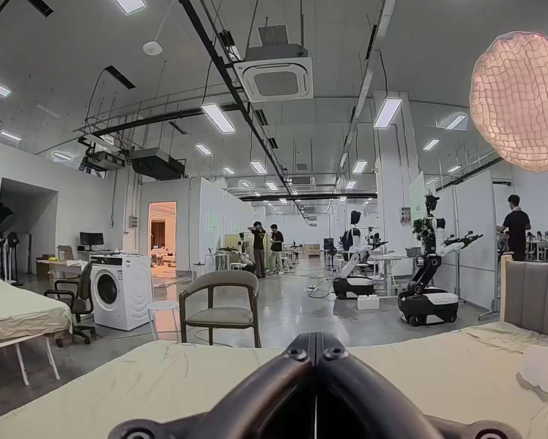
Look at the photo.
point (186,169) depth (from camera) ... 833.6 cm.
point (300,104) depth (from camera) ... 706.7 cm.
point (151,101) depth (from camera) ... 669.4 cm.
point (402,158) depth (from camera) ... 602.9 cm.
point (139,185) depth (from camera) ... 781.8 cm.
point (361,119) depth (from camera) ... 685.5 cm.
